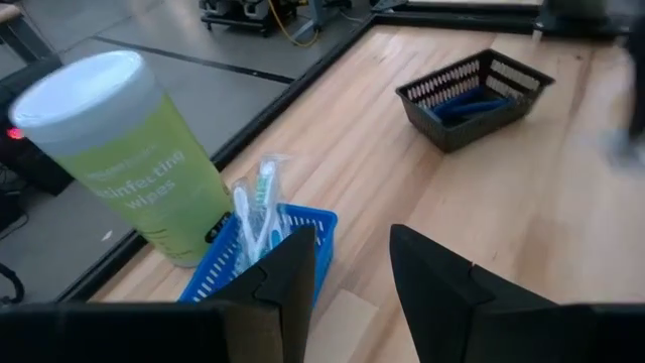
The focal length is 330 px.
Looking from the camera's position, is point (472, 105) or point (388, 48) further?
point (388, 48)

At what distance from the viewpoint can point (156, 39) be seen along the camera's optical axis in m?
3.594

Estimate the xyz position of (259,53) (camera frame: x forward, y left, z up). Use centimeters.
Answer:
(284.3, 57.3, 114.5)

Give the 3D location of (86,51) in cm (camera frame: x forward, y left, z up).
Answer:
(351.8, 260.6, 145.1)

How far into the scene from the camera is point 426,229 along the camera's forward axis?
0.345m

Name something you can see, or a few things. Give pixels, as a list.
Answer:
- blue basket [263,253]

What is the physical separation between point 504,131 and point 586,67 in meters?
0.187

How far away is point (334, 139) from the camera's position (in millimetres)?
473

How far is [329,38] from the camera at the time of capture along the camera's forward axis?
9.085ft

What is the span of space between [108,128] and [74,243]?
5.873 ft

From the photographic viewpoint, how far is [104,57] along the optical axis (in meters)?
0.277

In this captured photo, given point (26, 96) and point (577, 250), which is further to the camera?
point (577, 250)

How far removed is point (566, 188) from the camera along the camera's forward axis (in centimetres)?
34.3

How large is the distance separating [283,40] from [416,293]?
3.154m

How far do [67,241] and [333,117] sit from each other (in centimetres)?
177.8

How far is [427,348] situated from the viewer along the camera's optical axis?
3.07 inches

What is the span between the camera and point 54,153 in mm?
241

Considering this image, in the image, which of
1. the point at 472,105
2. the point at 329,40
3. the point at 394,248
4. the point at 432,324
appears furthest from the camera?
the point at 329,40
